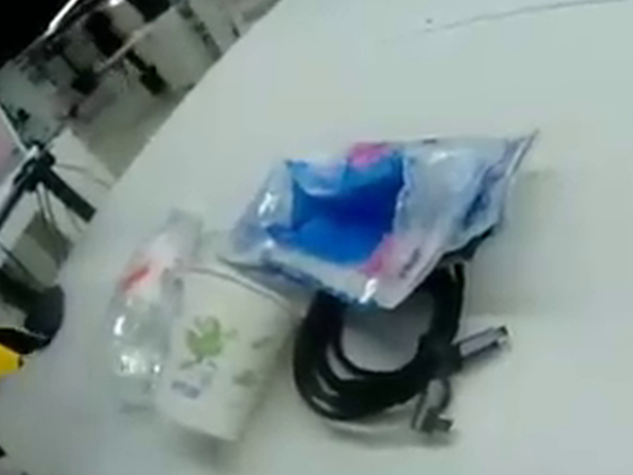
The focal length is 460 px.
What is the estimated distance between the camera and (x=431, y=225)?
20.7 cm

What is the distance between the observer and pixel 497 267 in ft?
0.770

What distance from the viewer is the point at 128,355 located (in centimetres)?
36.4

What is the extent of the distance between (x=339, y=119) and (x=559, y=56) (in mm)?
213

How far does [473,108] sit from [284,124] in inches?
8.83

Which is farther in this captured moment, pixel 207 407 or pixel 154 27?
pixel 154 27

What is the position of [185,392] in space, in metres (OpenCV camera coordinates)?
(-0.067, 0.077, 0.221)

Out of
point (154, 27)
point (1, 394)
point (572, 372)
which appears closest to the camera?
point (572, 372)

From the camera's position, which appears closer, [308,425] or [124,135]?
[308,425]

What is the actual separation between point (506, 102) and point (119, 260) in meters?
0.431

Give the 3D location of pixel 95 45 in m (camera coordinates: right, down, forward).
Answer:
(-2.291, -2.081, 4.189)

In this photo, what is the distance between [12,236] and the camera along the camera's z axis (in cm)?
176.9

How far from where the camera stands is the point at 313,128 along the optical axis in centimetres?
45.7

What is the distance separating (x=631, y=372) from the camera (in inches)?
6.24

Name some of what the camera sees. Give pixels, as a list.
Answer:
- coiled black cable (376, 350)

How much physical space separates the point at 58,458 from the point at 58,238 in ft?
6.080

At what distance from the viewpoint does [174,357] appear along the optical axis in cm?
23.0

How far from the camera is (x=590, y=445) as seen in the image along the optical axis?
0.489ft
